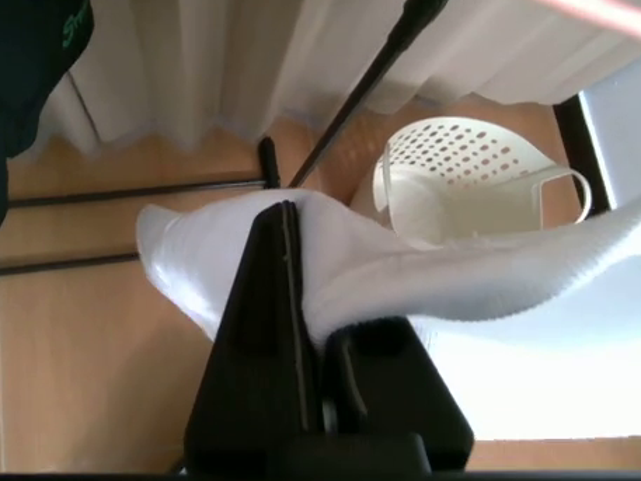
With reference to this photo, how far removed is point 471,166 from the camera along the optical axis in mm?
1209

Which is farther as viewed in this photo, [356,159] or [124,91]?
[356,159]

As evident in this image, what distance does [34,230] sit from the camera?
103.0 cm

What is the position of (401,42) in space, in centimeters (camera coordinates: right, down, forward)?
(8.4, -20.9, 49.0)

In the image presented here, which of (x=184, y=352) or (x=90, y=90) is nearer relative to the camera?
(x=90, y=90)

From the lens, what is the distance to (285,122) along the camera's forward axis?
4.222ft

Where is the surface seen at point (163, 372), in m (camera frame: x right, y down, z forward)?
(-0.374, 0.313, 1.042)

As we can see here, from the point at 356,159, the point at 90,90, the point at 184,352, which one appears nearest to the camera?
the point at 90,90

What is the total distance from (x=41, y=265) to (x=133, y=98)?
18.03 inches

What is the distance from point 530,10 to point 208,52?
0.662m

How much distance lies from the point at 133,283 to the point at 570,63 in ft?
4.118

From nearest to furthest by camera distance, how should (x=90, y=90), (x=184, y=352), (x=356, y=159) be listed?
(x=90, y=90), (x=184, y=352), (x=356, y=159)

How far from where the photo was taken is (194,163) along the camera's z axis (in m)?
1.182

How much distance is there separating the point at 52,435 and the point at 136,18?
88.2 centimetres

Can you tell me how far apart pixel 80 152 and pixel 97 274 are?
0.989 feet

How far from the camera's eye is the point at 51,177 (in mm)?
1066

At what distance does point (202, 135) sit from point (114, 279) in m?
0.436

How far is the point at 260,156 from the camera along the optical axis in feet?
4.053

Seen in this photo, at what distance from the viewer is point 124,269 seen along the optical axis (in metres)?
1.074

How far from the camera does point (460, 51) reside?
1096mm

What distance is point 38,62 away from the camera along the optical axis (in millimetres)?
450

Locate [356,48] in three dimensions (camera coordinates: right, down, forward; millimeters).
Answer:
(73, -405, 966)

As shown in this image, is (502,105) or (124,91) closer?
(124,91)
